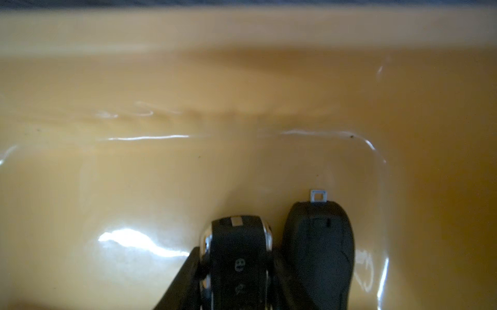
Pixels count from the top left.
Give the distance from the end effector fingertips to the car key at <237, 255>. 0.022 m in a straight line.
